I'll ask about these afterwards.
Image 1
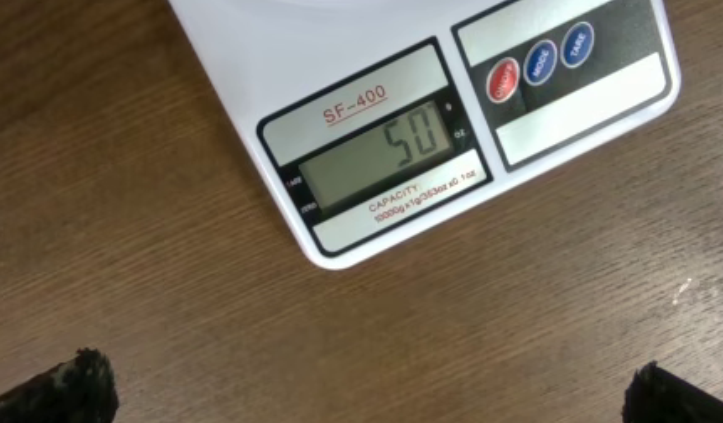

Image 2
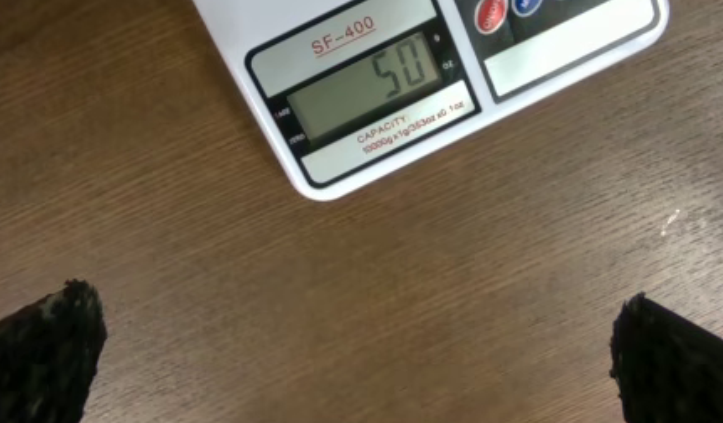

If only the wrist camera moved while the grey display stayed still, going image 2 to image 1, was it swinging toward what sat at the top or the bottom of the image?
the top
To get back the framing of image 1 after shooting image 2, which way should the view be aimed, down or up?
up
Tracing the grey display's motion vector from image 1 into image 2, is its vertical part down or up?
up
